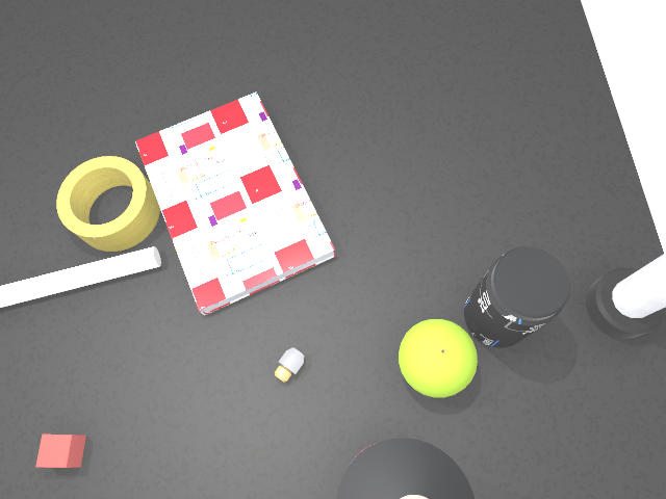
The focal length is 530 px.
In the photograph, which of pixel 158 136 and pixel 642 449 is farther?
pixel 158 136

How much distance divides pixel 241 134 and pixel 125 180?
0.518 ft

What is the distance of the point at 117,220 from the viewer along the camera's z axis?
615 millimetres

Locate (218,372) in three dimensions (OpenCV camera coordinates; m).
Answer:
(-0.129, 0.139, 0.595)

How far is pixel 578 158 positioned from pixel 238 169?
1.402 ft

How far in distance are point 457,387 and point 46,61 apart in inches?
28.19

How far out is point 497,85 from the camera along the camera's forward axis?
0.71 meters

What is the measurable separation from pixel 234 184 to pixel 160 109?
175mm

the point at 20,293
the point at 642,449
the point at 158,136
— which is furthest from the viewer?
the point at 158,136

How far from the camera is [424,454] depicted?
32.5 centimetres

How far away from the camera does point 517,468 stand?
0.55 m

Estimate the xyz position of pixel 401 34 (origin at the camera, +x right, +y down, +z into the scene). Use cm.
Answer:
(9.7, -30.5, 75.0)

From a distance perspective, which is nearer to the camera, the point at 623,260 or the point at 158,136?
the point at 623,260

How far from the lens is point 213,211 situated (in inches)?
25.27

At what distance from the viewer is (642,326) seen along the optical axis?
1.824ft

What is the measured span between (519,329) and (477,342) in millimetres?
104

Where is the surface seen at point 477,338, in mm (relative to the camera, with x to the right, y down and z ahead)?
(160, 99, 587)

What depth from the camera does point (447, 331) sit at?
530mm

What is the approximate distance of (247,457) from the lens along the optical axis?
562 mm

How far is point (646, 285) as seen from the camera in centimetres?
50.2

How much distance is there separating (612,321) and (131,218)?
54.5 centimetres

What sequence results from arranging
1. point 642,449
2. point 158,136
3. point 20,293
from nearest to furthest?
point 642,449 → point 20,293 → point 158,136
